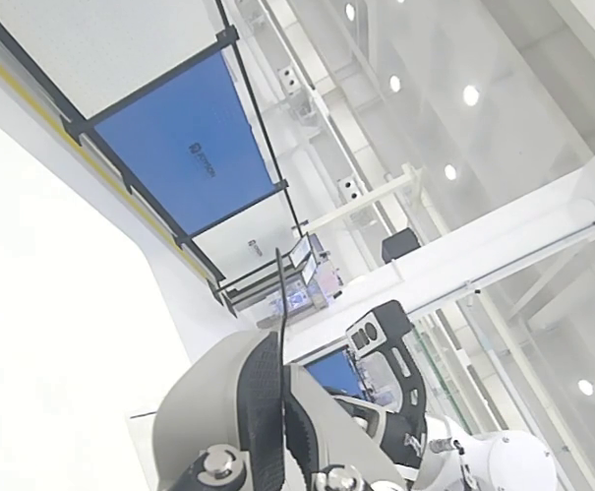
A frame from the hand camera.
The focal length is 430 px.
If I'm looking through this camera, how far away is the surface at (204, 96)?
215.6 centimeters

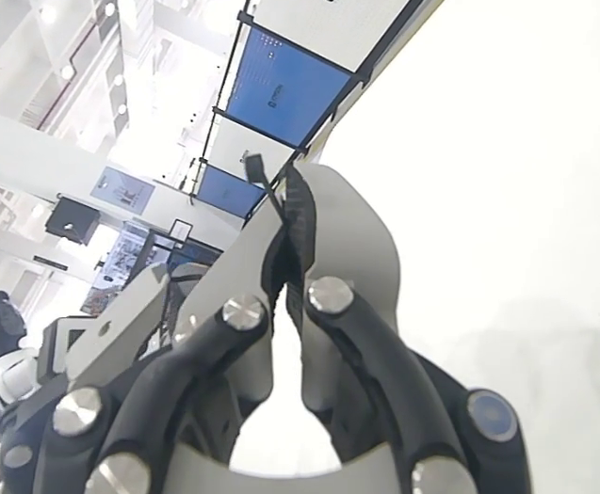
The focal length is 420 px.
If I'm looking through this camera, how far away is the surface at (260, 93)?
280.3 centimeters

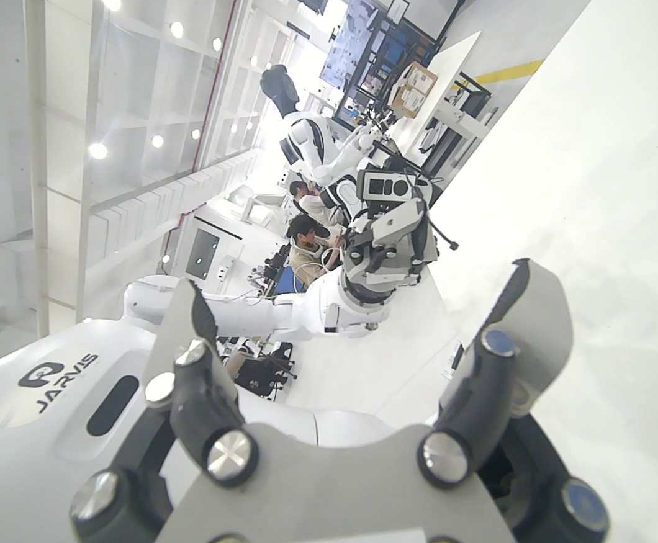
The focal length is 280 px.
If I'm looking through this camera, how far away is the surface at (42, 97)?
260.3 centimeters

